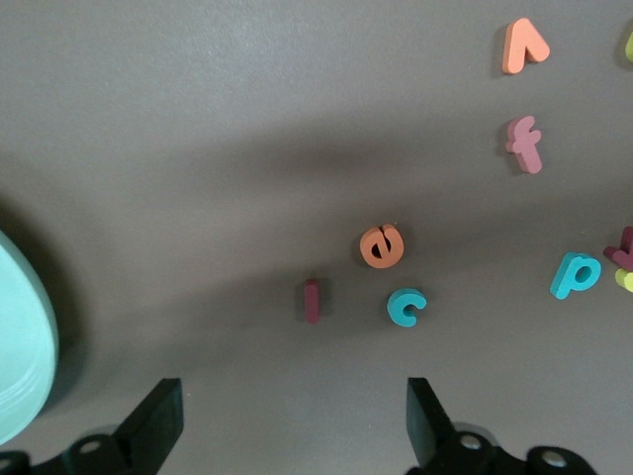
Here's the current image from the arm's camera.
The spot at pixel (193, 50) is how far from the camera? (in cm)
19.2
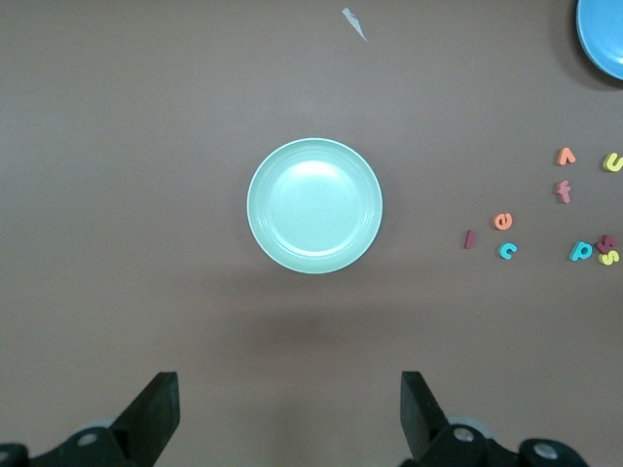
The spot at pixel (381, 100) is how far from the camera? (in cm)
55.0
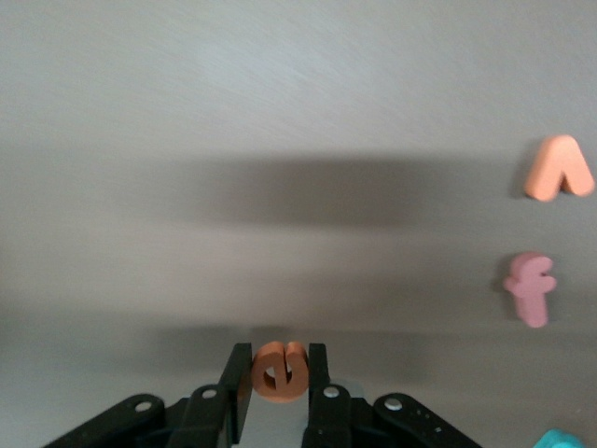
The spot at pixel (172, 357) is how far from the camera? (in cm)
17.9
